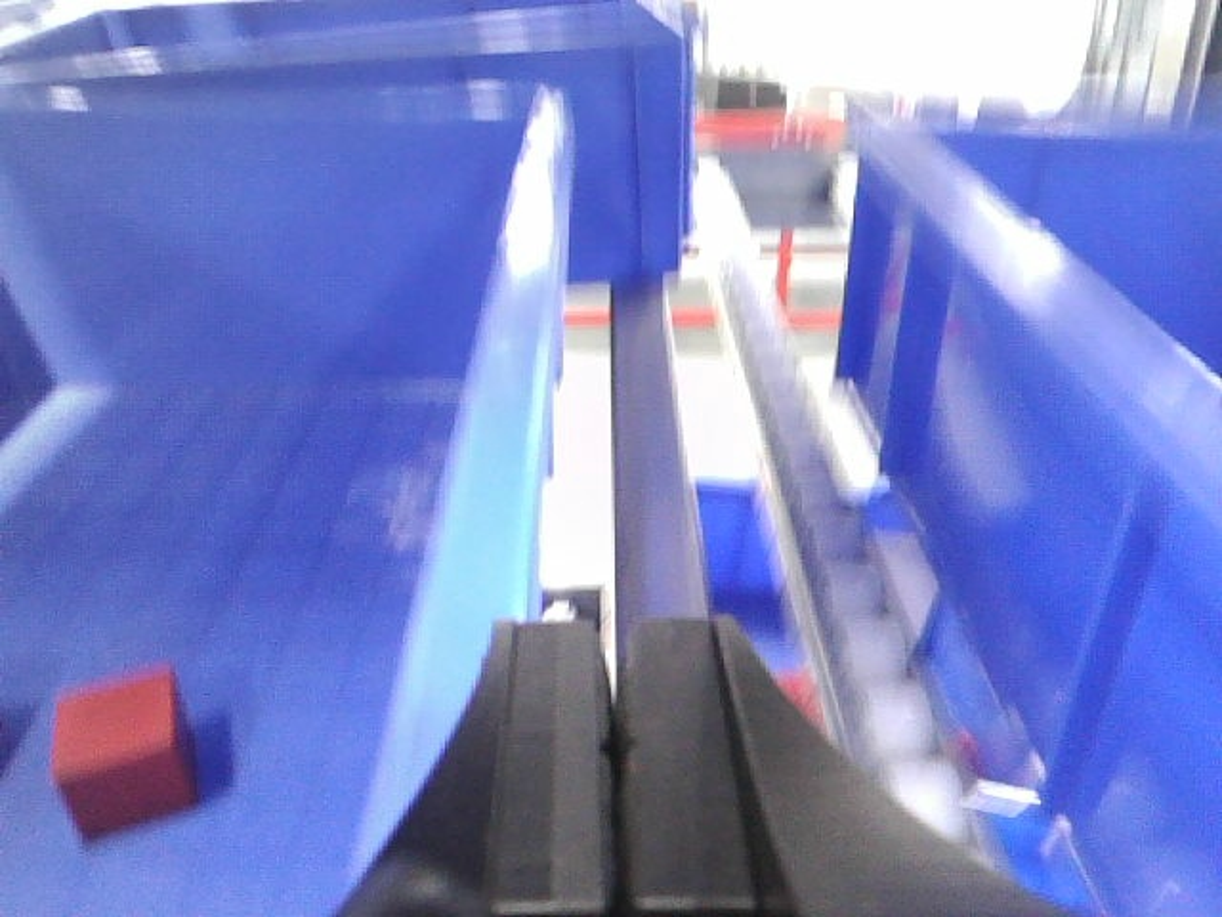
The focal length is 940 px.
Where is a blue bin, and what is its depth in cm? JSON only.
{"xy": [251, 518], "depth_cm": 45.2}
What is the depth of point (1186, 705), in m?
0.226
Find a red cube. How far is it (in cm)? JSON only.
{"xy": [125, 751], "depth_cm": 29.3}
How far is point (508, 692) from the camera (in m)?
0.095
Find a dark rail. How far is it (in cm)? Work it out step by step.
Position in the image: (650, 461)
Endpoints: (614, 478), (690, 477)
Apparent size = √((690 − 614)² + (478 − 477)²) = 76 px
Physical size ≈ 3.7 cm
Depth = focal length × physical size ÷ apparent size = 940 × 3.7 ÷ 76 = 45.8 cm
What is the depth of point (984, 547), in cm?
36.6
